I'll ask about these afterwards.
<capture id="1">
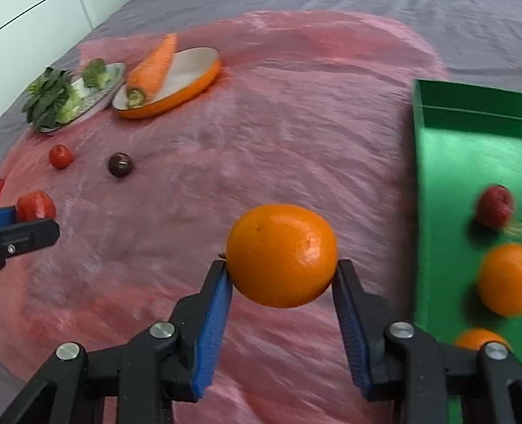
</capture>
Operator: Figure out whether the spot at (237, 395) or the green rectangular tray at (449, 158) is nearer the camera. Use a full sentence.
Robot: In this photo, of the green rectangular tray at (449, 158) and the spot at (237, 395), the one closer to the camera is the spot at (237, 395).
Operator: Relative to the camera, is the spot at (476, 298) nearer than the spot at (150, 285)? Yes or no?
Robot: yes
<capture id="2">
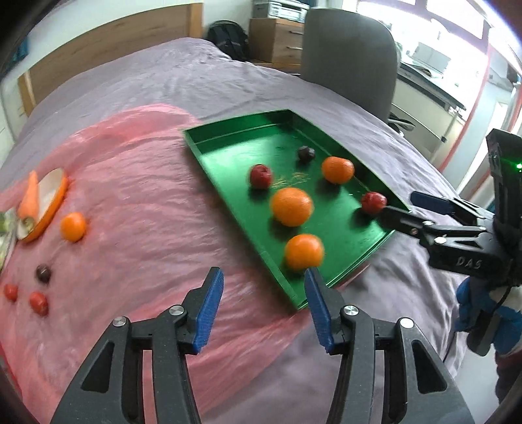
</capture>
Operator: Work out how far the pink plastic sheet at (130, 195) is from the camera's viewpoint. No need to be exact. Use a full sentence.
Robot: From the viewpoint of this photo, the pink plastic sheet at (130, 195) is 22 cm away.
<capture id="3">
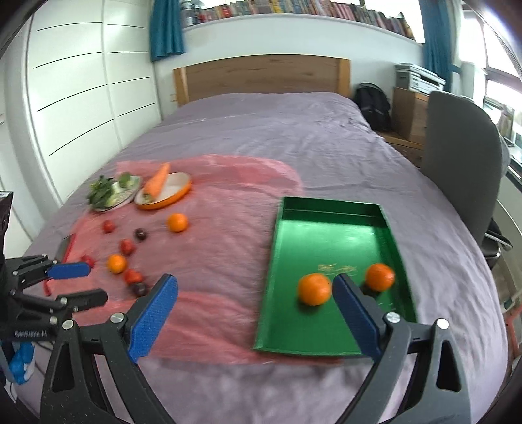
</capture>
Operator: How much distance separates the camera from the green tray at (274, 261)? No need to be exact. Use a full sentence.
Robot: The distance from the camera to the green tray at (274, 261) comes out to 31 cm.
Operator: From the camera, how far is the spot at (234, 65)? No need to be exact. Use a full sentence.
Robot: The distance from the camera to the spot at (234, 65) is 133 cm.
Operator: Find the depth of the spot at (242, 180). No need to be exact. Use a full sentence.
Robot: The distance from the camera to the spot at (242, 180) is 51 cm.
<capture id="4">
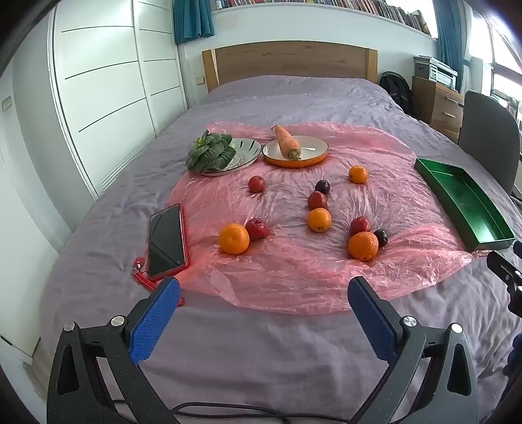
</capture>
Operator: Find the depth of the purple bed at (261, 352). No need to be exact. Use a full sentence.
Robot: The purple bed at (261, 352) has a depth from the camera of 18 cm.
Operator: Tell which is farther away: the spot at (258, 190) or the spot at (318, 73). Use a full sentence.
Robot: Of the spot at (258, 190) and the spot at (318, 73), the camera is farther from the spot at (318, 73).
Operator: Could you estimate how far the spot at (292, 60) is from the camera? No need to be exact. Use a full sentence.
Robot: The estimated depth of the spot at (292, 60) from the camera is 128 cm.
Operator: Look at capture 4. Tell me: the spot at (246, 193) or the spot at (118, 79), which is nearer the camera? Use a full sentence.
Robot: Of the spot at (246, 193) and the spot at (118, 79), the one in front from the camera's view is the spot at (246, 193).
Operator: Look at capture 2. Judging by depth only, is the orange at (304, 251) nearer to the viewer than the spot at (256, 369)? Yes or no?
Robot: no
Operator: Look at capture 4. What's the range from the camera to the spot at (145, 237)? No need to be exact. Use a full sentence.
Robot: Along the camera's viewing axis, the spot at (145, 237) is 33 cm out.
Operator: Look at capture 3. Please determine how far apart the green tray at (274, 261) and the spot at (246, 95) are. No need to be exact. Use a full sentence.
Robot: The segment joining the green tray at (274, 261) and the spot at (246, 95) has a length of 138 cm.
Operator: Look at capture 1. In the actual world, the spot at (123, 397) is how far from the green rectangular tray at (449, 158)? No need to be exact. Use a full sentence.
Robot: Taking depth into account, the spot at (123, 397) and the green rectangular tray at (449, 158) are 28 cm apart.
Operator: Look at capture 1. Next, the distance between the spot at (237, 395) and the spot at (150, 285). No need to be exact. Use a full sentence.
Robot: The segment joining the spot at (237, 395) and the spot at (150, 285) has a length of 10 cm.
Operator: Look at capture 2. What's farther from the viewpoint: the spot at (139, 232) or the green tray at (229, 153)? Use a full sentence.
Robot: Ranking the spot at (139, 232) and the green tray at (229, 153) by depth, the farther comes out as the green tray at (229, 153).
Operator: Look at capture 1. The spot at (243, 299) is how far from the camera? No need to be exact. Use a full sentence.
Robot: The camera sees the spot at (243, 299) at a depth of 20 cm.
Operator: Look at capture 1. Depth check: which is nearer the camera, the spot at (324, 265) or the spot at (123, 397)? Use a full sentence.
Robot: Checking the spot at (324, 265) against the spot at (123, 397), the one with less depth is the spot at (123, 397).
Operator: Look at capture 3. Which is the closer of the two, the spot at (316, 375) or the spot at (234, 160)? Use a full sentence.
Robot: Weighing the spot at (316, 375) against the spot at (234, 160) for camera distance, the nearer is the spot at (316, 375).
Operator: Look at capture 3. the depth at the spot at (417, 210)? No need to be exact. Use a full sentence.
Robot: In camera coordinates, the spot at (417, 210) has a depth of 38 cm.
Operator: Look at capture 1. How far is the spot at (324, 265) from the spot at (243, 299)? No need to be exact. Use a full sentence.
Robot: Measured point to point, the spot at (324, 265) and the spot at (243, 299) are 11 cm apart.
